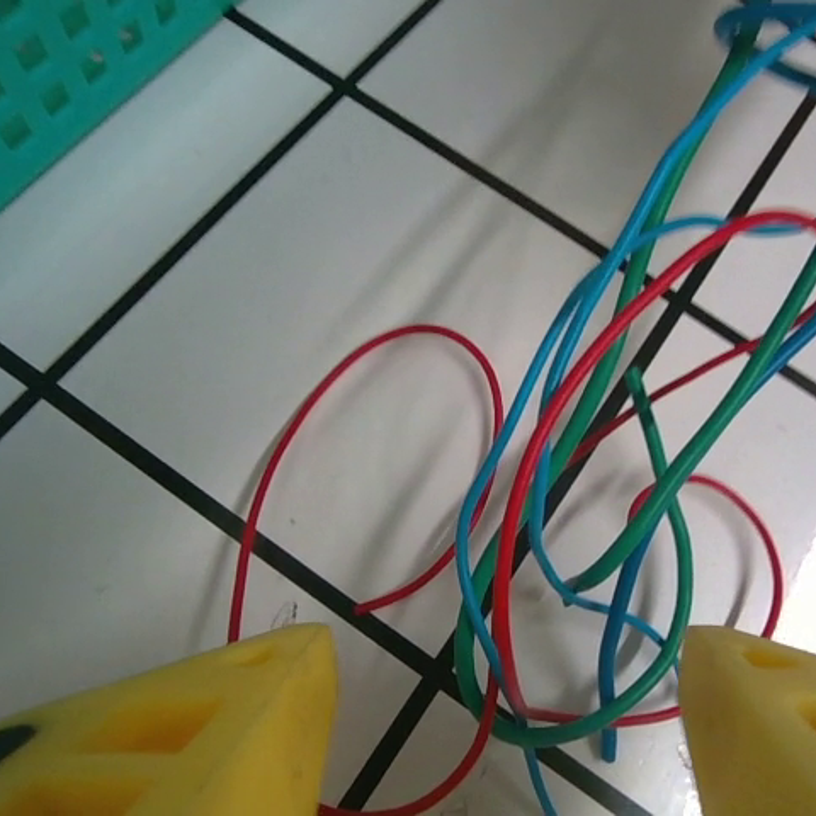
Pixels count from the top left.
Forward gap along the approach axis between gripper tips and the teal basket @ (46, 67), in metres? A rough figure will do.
Approximately 0.07 m.

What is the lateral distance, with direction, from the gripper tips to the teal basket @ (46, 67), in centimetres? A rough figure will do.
Maybe 9 cm to the left.

